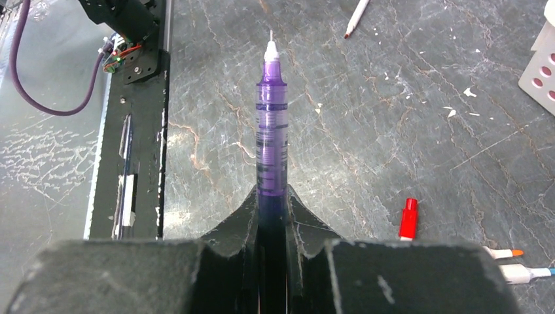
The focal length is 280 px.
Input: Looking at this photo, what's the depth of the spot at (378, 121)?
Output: approximately 0.283 metres
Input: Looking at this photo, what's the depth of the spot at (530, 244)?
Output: approximately 0.209 metres
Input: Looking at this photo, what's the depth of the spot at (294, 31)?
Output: approximately 0.364 metres
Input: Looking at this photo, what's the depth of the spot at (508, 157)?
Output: approximately 0.232 metres
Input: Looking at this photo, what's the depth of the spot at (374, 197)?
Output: approximately 0.261 metres
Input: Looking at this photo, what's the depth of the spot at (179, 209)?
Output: approximately 0.338 metres
